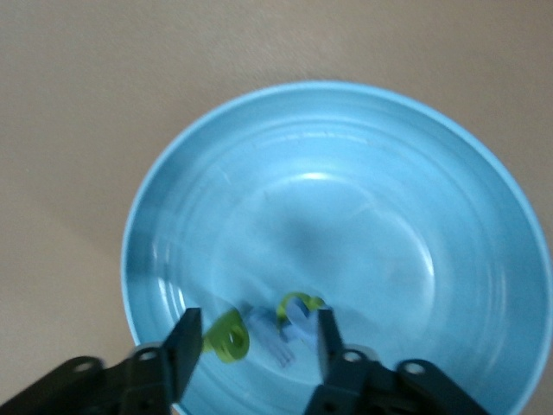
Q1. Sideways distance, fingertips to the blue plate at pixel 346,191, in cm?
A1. Roughly 4.3 cm right for the blue plate at pixel 346,191.

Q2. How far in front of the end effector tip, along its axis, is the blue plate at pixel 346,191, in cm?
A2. 0.6 cm ahead.

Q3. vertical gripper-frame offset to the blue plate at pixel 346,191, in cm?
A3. Should be 7.2 cm up.

